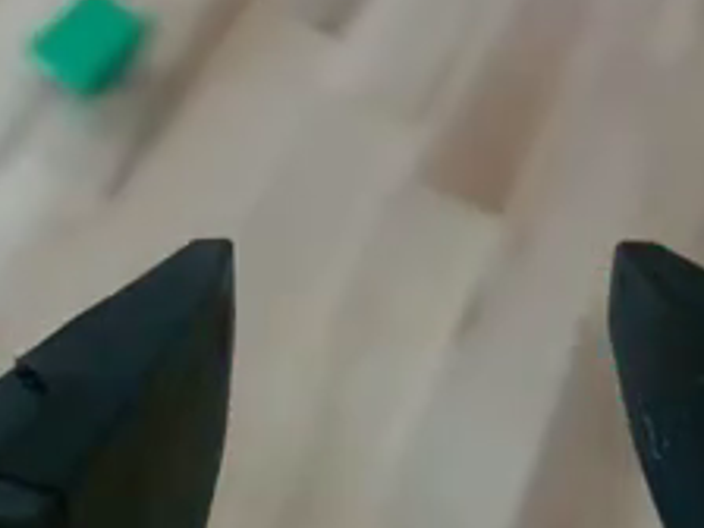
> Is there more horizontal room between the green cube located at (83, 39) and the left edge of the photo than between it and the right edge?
no
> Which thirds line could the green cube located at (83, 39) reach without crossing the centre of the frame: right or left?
left
